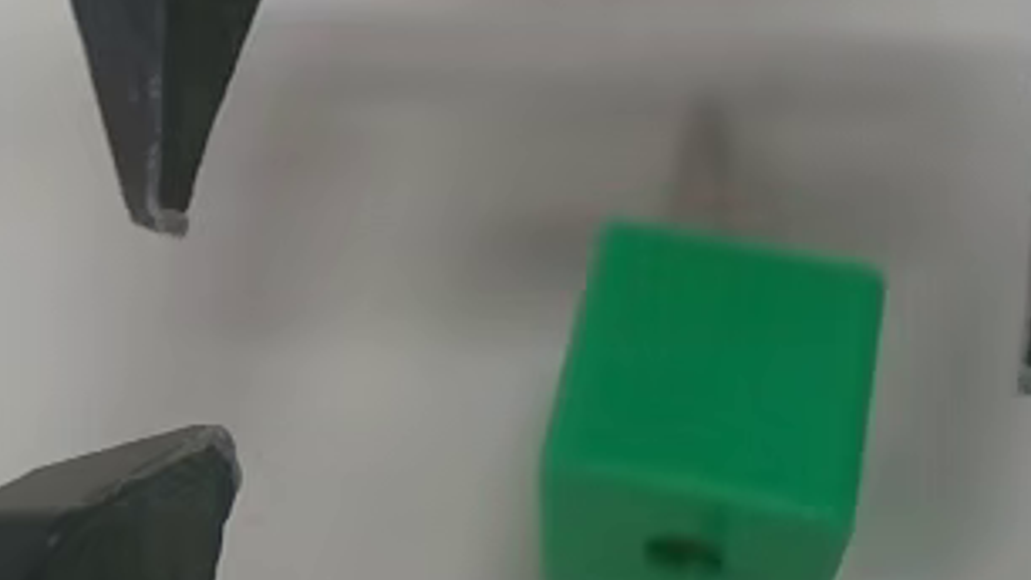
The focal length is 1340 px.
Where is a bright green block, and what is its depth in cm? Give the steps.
Location: (709, 419)
Edges: (558, 399), (862, 460)
Span in pixels = √((862 - 558)² + (460 - 399)²) = 310 px
Physical span ≈ 2.7 cm
Depth = focal length × physical span / span in pixels = 1340 × 2.7 / 310 = 11.7 cm
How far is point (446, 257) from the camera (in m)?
0.16
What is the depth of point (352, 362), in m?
0.15
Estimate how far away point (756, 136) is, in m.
0.17
